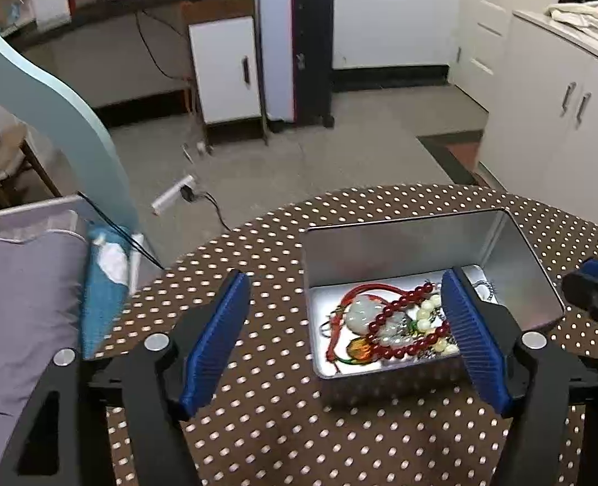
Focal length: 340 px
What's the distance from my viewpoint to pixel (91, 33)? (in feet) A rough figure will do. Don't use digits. five feet
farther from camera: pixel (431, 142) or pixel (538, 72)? pixel (431, 142)
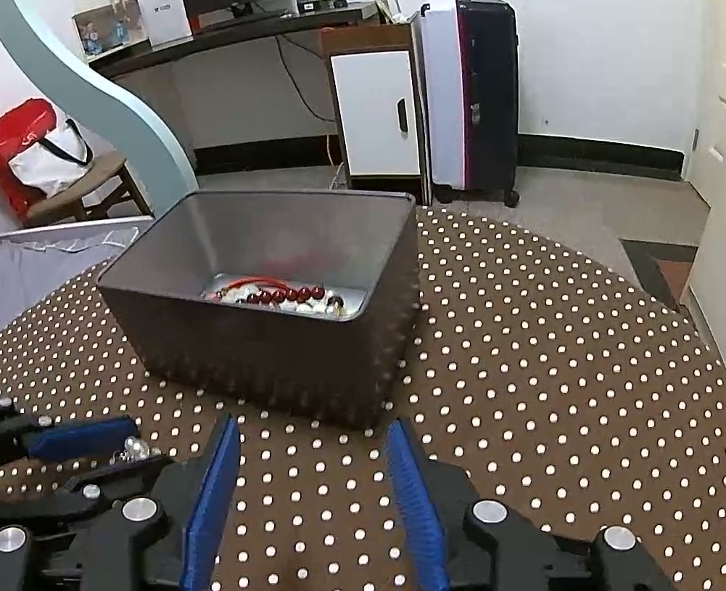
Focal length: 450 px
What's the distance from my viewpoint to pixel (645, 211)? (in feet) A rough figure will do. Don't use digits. five feet
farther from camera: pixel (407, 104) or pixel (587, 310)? pixel (407, 104)
